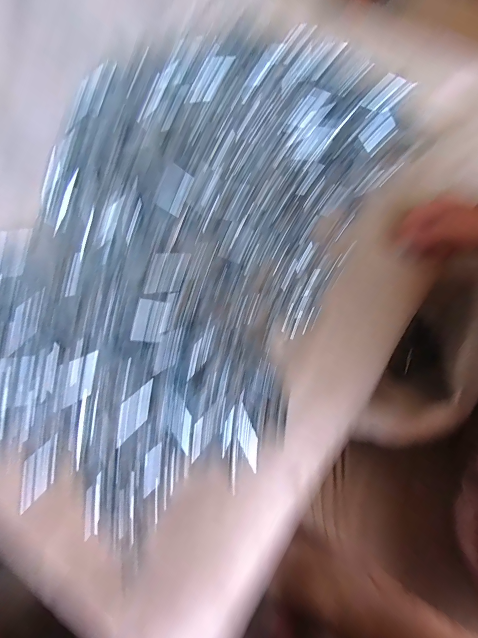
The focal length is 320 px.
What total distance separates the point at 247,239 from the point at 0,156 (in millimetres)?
343

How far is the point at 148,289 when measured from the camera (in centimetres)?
37.1

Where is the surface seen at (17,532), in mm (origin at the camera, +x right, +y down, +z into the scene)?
(-218, 212, 318)

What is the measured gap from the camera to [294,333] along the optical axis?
0.39m

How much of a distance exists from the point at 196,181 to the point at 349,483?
0.43 meters

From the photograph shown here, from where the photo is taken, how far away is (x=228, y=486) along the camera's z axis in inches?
12.26

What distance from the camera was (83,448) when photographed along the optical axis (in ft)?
1.10

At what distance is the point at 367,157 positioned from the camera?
510 millimetres

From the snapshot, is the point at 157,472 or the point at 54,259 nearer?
the point at 157,472

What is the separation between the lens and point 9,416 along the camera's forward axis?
1.109 ft

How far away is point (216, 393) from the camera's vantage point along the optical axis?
338 millimetres

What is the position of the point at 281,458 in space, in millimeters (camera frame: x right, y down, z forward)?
(44, 141, 323)

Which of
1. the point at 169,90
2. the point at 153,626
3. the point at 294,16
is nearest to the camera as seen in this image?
the point at 153,626

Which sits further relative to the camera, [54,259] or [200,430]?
[54,259]

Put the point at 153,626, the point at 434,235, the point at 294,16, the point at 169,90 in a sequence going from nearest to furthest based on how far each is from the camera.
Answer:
the point at 153,626 → the point at 434,235 → the point at 169,90 → the point at 294,16

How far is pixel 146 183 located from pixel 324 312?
277 mm

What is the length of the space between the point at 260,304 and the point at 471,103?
20.01 inches

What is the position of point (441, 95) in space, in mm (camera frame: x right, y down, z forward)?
(334, -369, 523)

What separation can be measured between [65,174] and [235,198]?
24.2 centimetres

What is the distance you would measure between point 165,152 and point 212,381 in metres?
0.28

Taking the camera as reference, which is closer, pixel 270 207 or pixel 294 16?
pixel 270 207

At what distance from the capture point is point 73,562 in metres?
0.31

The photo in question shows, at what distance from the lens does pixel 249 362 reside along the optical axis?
0.36 meters
